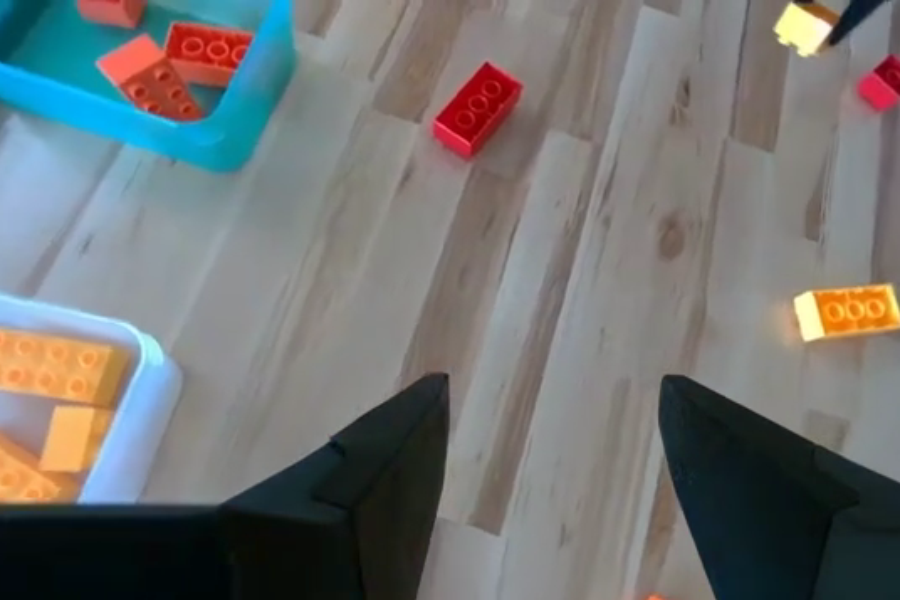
In which direction, right or left, would the orange brick at <135, 66> travel across the frame if it were taken away from the middle?
a. left
b. right
a
If the photo were flipped upside down, which of the yellow brick at <31, 363> or the orange brick at <135, 66> would end up nearer the top edge?
a. the yellow brick
b. the orange brick
a
